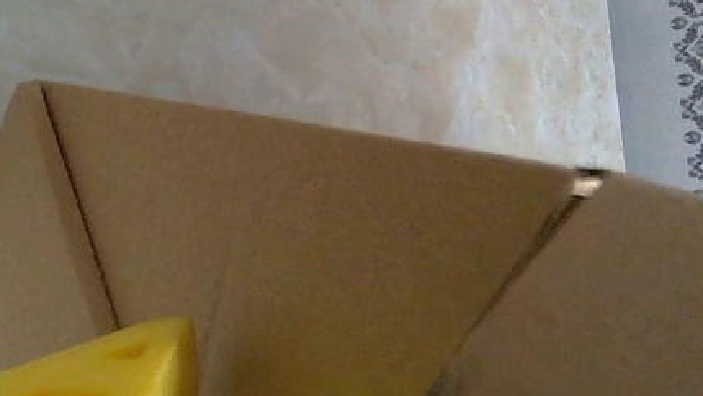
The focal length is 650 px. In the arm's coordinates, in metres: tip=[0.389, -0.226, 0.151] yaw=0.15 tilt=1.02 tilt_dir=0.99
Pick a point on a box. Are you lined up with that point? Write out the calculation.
Box: pixel (626, 328)
Going straight down, the gripper lands at: (297, 351)
Error right in the picture ≈ -0.005 m, ignoring height (the point only appears right of the landing spot because of the viewpoint)
Error up in the picture ≈ 0.006 m
Picture right, in the arm's axes = (cos(yaw), sin(yaw)) = (cos(0.15), sin(0.15)) = (0.989, 0.149)
Picture up, in the arm's axes = (-sin(yaw), cos(yaw)) = (-0.149, 0.989)
Move = error right × picture right + error up × picture up = -0.005 × (0.989, 0.149) + 0.006 × (-0.149, 0.989) = (-0.006, 0.005) m
Target = tip + move = (0.389, -0.226) + (-0.006, 0.005) = (0.383, -0.221) m
Length of the move = √((-0.006)² + 0.005²) = 0.008 m
Lined up (within 0.02 m)? 0.008 < 0.02, so yes
